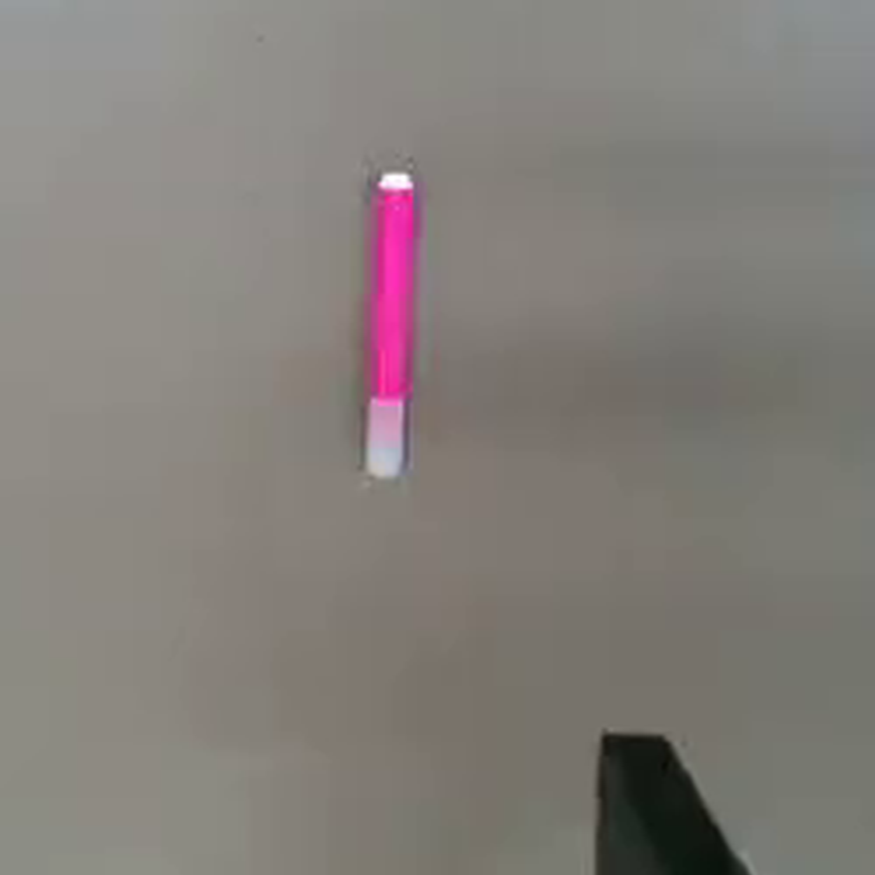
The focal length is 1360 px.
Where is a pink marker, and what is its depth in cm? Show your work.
Pixel: (393, 197)
Opposite edges: (385, 478), (397, 173)
Apparent span = √((397 − 385)² + (478 − 173)²) = 305 px
Actual span ≈ 13.4 cm
Distance from the camera = focal length × actual span / apparent span = 1360 × 13.4 / 305 = 59.8 cm
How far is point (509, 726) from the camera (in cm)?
63.4
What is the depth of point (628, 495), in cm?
61.0
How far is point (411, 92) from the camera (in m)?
0.574
